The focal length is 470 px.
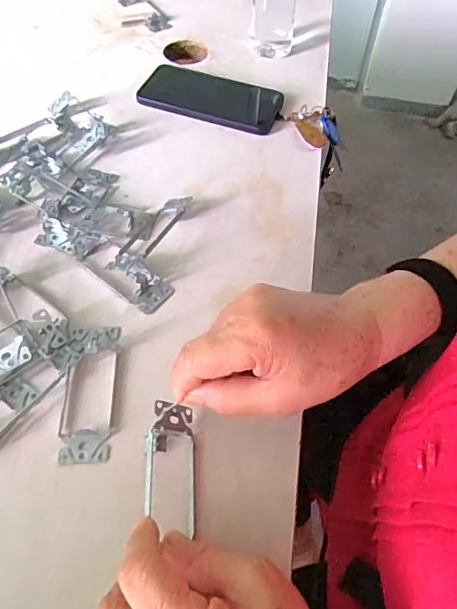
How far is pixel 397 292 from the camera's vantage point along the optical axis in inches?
12.33

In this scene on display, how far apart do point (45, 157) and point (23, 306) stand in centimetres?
17.0

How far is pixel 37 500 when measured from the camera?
32.8 centimetres

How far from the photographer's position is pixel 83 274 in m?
0.426

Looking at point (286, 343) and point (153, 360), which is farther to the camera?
point (153, 360)

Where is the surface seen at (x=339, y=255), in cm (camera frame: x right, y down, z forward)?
(31.4, -13.9, 131.5)

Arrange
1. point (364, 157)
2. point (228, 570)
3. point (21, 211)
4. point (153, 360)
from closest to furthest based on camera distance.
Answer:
point (228, 570) → point (153, 360) → point (21, 211) → point (364, 157)

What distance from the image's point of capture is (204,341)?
0.290 metres

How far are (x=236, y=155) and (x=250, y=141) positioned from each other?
3.2 cm

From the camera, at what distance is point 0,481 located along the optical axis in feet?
1.093

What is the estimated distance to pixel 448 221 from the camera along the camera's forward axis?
1390mm

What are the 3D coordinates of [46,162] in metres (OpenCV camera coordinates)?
(-0.185, -0.146, 0.487)

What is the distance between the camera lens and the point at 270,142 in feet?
1.682

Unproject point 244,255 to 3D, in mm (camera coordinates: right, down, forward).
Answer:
(15, -45, 433)

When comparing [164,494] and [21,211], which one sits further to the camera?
[21,211]

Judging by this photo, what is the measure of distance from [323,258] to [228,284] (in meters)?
0.931

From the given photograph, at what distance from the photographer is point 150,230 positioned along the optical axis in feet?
1.474

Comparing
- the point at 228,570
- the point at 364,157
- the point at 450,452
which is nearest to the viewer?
the point at 450,452

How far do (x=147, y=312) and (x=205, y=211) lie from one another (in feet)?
0.408

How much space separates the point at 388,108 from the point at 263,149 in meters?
1.301

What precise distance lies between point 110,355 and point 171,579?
0.590 ft

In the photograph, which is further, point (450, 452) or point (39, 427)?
point (39, 427)

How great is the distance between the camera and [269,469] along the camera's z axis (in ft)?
1.123
